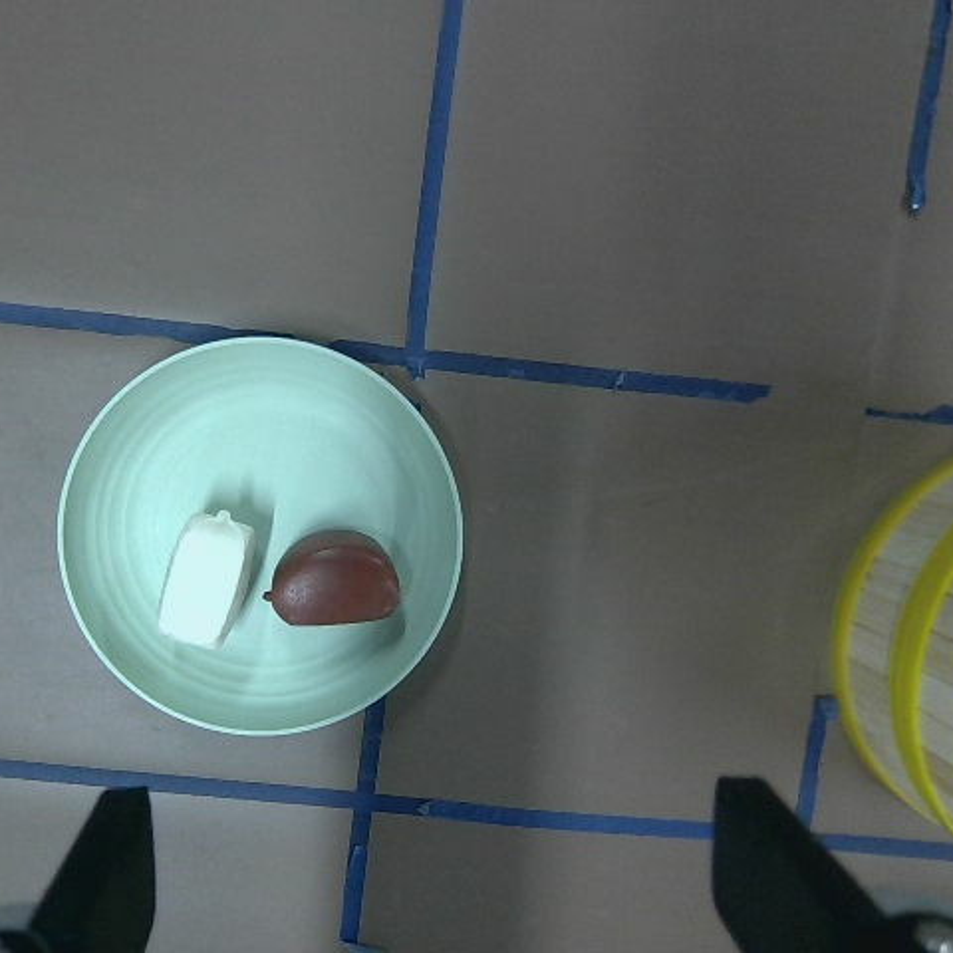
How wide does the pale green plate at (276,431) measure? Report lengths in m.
Roughly 0.200m.
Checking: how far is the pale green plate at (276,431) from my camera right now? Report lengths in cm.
That's 47.6cm.
